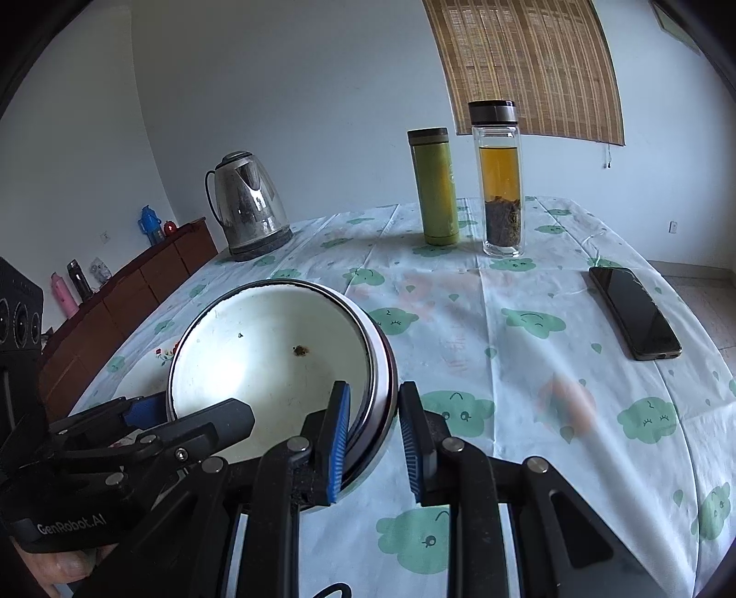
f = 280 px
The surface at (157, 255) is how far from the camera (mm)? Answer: 1675
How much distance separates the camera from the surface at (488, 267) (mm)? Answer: 348
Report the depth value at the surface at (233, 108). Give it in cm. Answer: 144.8
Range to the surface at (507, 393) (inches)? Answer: 7.7
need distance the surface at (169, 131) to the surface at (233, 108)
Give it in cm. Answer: 82.0
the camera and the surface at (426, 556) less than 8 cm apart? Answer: no
